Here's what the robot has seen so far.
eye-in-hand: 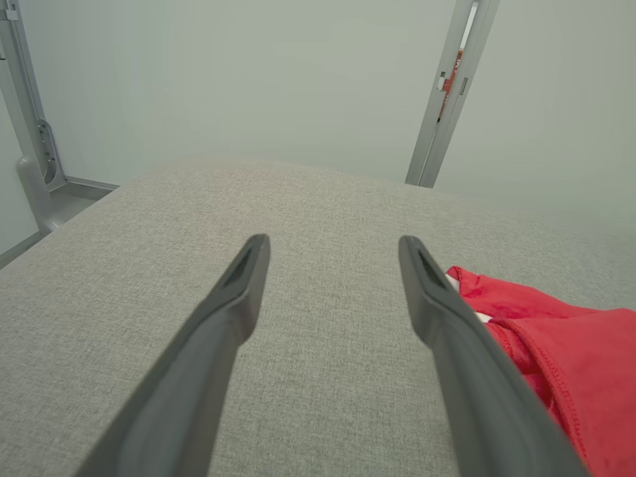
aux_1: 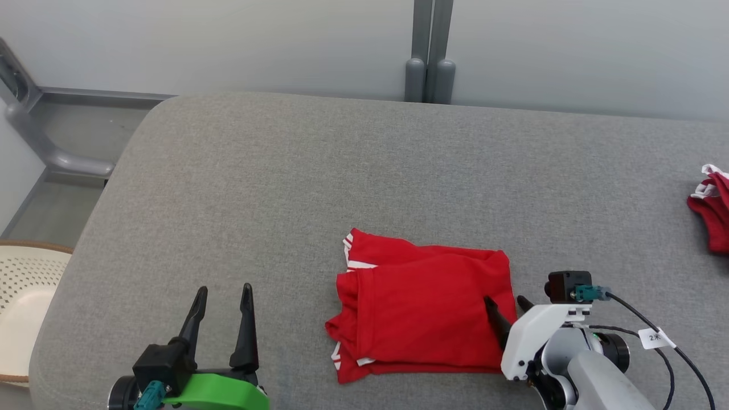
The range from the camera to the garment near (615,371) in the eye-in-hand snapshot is 181 mm.
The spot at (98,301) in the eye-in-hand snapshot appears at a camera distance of 238 mm.
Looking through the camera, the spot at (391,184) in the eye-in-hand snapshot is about 474 mm away.
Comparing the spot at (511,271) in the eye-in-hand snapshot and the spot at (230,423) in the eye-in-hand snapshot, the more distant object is the spot at (511,271) in the eye-in-hand snapshot.
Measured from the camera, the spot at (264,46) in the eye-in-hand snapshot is 677 mm away.
